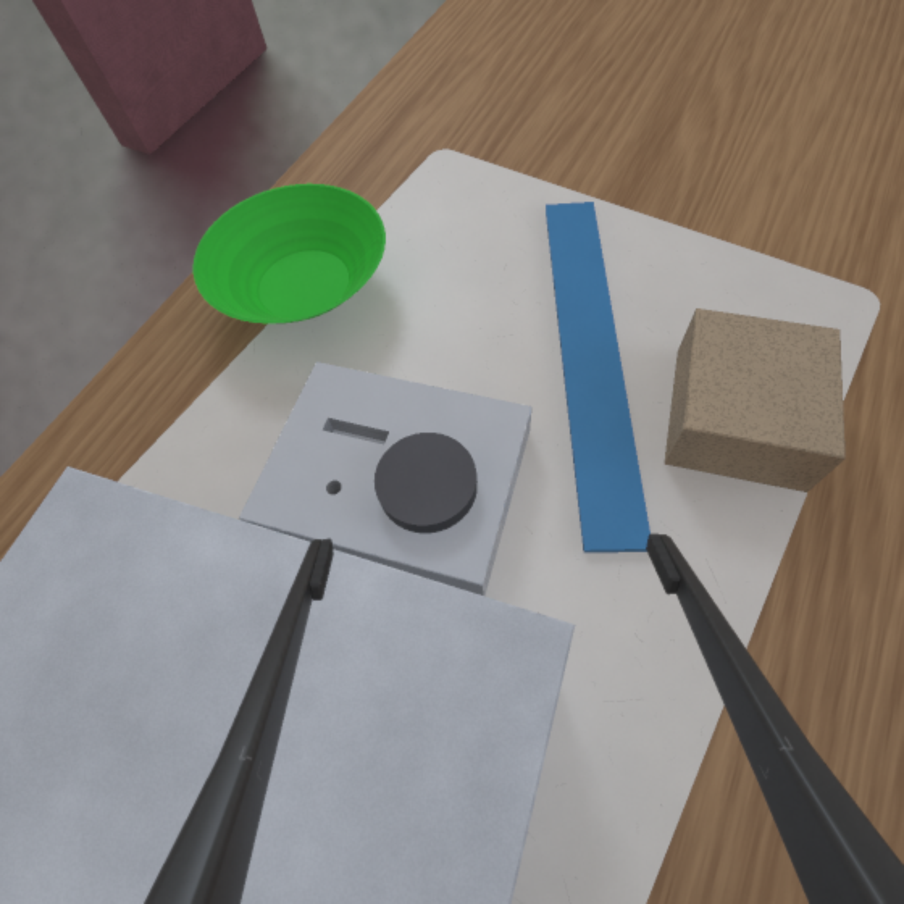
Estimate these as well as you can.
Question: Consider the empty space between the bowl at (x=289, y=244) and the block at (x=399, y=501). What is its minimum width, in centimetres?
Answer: 2.6

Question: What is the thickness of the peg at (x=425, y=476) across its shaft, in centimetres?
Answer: 4.9

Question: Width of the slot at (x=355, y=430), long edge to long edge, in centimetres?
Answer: 0.8

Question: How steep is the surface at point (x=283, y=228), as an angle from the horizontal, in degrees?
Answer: 46

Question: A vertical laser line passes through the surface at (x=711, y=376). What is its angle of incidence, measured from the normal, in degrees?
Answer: 0

